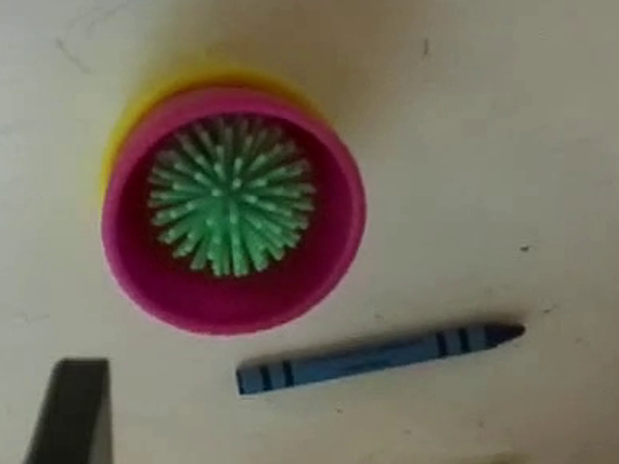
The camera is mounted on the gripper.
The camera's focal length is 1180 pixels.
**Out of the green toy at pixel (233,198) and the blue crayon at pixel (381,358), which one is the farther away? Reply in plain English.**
Between the green toy at pixel (233,198) and the blue crayon at pixel (381,358), the object deeper in the scene is the blue crayon.

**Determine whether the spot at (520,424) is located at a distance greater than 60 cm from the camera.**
No

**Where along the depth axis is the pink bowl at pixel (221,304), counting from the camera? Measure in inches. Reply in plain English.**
The estimated depth of the pink bowl at pixel (221,304) from the camera is 10.9 in.

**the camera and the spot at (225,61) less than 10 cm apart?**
No

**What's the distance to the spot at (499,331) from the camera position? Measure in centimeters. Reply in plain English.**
The spot at (499,331) has a depth from the camera of 35.1 cm.

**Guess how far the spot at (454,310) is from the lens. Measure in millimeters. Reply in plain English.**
From the viewpoint of this photo, the spot at (454,310) is 350 mm away.

